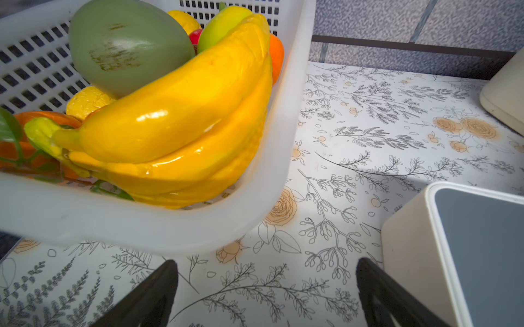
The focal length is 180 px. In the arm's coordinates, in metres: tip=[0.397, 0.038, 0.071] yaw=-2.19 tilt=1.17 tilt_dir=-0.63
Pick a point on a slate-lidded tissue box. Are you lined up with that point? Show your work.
Slate-lidded tissue box: pixel (453, 236)
Where the gripper would land if it went straight down: (264, 286)
Error right in the image ≈ 0.111 m
Error up in the image ≈ 0.015 m
Image right, in the arm's axes = (cos(yaw), sin(yaw)) = (cos(-2.19), sin(-2.19)) = (-0.580, -0.814)
Image up, in the arm's axes = (-sin(yaw), cos(yaw)) = (0.814, -0.580)
Move = error right × image right + error up × image up = 0.111 × (-0.580, -0.814) + 0.015 × (0.814, -0.580) = (-0.052, -0.099) m
New position = tip + move = (0.397, 0.038) + (-0.052, -0.099) = (0.345, -0.061) m
Distance to move = √((-0.052)² + (-0.099)²) = 0.112 m
Lined up (within 0.02 m)? 0.112 ≥ 0.02, so no
